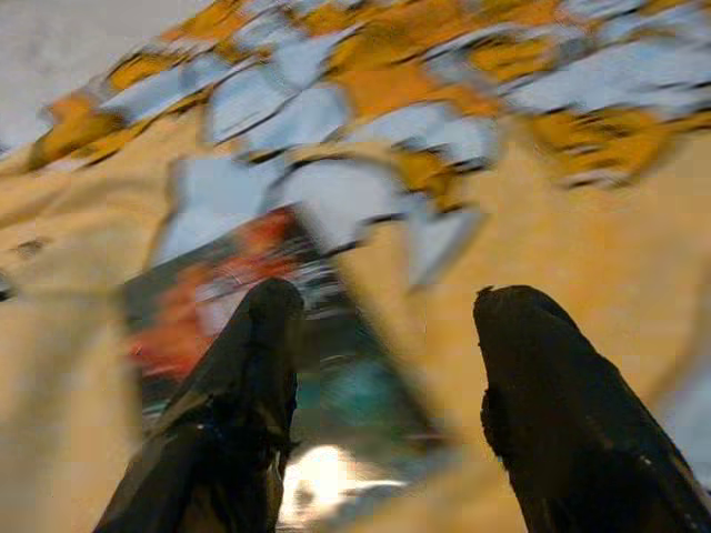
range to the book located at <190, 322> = 27.2 centimeters
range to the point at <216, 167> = 35.6 centimeters
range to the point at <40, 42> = 84.2 centimeters
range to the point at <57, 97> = 61.6 centimeters
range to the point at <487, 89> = 43.6 centimeters
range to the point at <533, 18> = 55.4 centimeters
